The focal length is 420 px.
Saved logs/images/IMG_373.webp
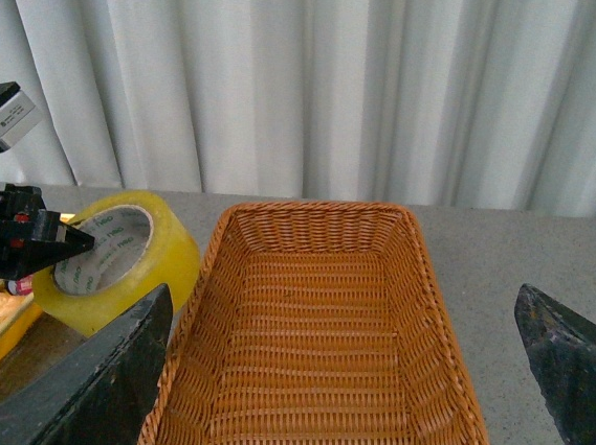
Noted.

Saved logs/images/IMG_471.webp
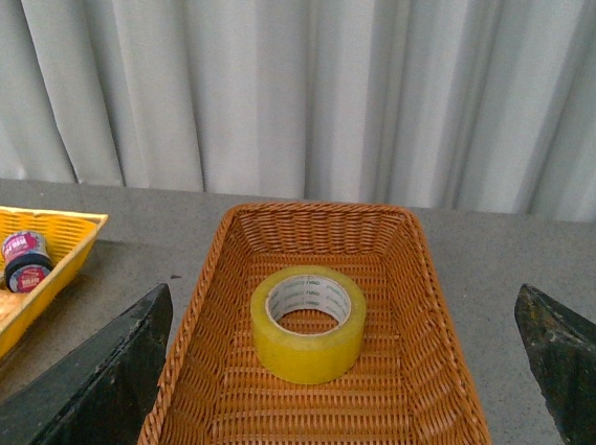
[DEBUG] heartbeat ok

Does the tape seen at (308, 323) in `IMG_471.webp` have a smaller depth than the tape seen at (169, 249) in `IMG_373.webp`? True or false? false
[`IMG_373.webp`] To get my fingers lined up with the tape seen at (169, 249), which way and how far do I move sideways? left 105 millimeters
